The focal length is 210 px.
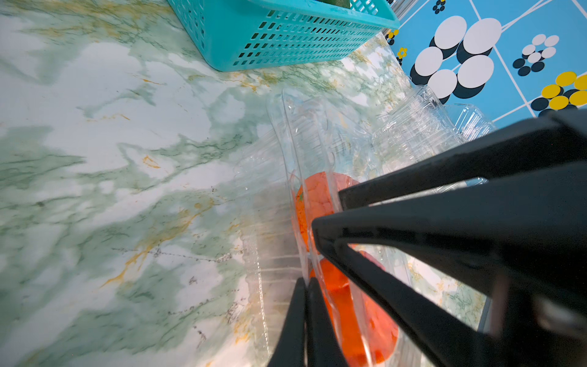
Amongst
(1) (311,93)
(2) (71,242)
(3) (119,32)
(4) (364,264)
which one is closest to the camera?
(4) (364,264)

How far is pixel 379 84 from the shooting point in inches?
19.23

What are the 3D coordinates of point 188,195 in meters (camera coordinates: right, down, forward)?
(-0.091, 0.017, 0.162)

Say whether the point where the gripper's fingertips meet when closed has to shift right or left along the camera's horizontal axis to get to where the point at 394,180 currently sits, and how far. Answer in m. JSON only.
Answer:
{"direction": "right", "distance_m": 0.040}

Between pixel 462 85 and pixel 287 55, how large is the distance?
596 millimetres

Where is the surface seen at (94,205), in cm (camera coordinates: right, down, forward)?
(-13.2, 1.9, 12.9)

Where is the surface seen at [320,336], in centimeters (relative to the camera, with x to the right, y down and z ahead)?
(0.5, 4.7, 6.3)

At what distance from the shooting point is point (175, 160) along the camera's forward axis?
16.6 centimetres

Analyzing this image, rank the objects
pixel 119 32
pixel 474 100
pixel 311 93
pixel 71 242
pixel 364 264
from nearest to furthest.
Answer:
pixel 364 264 → pixel 71 242 → pixel 119 32 → pixel 311 93 → pixel 474 100

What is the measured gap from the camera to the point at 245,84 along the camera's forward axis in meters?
0.24

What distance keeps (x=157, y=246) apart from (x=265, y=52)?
0.664 feet

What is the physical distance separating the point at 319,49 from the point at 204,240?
272 millimetres

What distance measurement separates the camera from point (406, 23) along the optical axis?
2.253 ft

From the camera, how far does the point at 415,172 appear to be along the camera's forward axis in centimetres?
8.6

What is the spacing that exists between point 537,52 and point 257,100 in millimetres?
678

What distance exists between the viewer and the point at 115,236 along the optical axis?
5.09 inches

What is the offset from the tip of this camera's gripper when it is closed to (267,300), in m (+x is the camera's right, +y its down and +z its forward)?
(-0.029, 0.044, 0.068)

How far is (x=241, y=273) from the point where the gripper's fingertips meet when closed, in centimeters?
8.7

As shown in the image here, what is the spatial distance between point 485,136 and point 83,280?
20.5 centimetres

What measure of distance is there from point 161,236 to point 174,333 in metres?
0.06

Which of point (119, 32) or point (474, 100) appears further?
point (474, 100)

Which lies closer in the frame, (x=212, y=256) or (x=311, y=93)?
(x=212, y=256)

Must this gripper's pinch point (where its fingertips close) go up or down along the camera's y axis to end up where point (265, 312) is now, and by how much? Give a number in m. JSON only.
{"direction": "down", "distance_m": 0.052}

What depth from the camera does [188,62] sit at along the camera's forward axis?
0.682 ft

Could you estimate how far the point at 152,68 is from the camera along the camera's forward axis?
184 millimetres

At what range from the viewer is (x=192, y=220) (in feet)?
0.52

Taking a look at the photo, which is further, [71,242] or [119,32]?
[119,32]
